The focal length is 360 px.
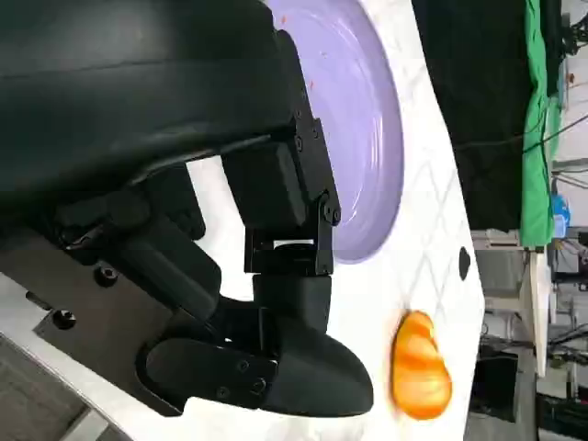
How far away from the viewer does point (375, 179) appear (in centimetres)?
33.3

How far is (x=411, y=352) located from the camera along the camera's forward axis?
37.3cm

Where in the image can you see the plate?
[367,137]

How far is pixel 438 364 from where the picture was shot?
371 millimetres

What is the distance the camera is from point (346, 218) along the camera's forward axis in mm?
301

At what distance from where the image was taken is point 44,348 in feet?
0.44

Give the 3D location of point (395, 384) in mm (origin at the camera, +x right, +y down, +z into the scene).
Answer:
(100, 169, 374)

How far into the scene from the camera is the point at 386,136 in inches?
13.44

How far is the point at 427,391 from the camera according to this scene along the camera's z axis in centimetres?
35.8

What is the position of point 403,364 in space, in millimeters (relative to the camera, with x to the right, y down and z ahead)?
(108, 147, 371)

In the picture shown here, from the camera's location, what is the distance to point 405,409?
37.0 centimetres
